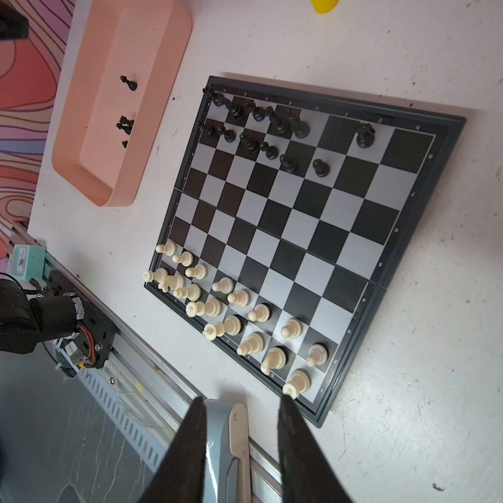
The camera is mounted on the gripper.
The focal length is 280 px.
Operator: Say whether the black pawn @ (x=321, y=168) is less than 10 cm from the pincer tips.
A) No
B) Yes
Robot: A
Operator: From the tips of the fingers, how far forward along the approach axis is the black chessman @ (x=366, y=135)?
A) 8.1 cm
B) 17.7 cm
C) 38.7 cm
Robot: B
Operator: quick check: the black chessman @ (x=366, y=135) left or right of the tool tip
A) left
B) right
Robot: B
Operator: Using the camera on the wrist, should the hand be nudged up or down to point right at the black chessman @ (x=366, y=135)?
A) down
B) up
Robot: B
